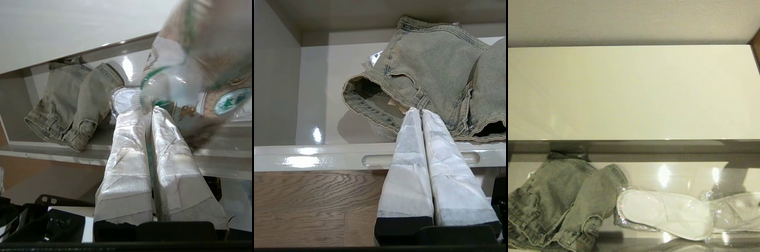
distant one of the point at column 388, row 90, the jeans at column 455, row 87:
The jeans at column 455, row 87
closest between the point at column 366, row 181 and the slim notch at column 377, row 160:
The slim notch at column 377, row 160
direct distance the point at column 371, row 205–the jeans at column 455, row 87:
28.3 cm
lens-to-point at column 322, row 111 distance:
48.0 cm
